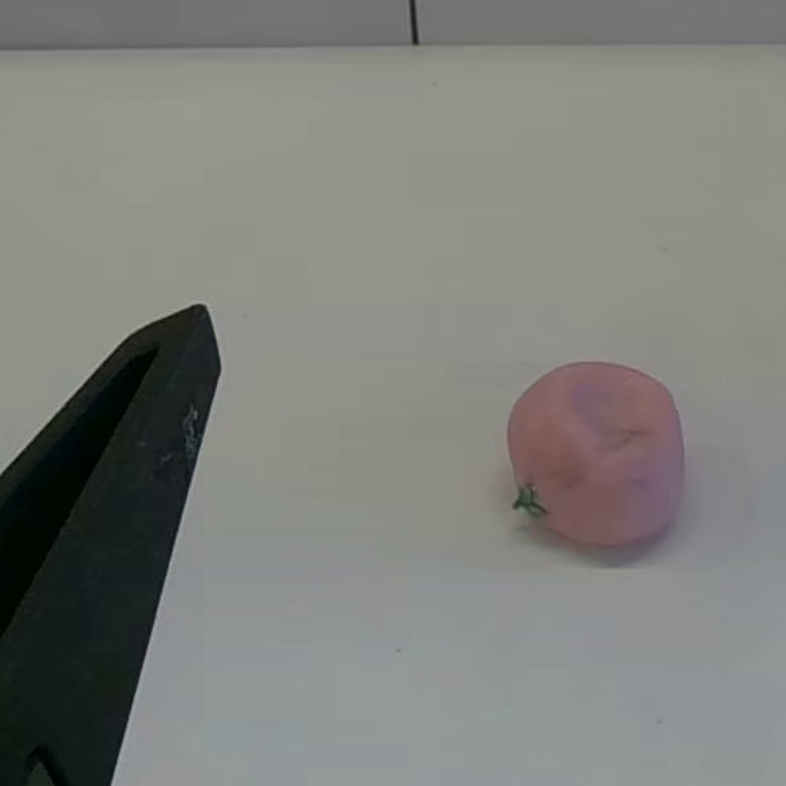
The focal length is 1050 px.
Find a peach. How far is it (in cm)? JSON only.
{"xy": [595, 429], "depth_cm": 37.5}
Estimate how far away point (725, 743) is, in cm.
33.6
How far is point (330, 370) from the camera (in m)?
0.47
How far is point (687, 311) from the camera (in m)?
0.50
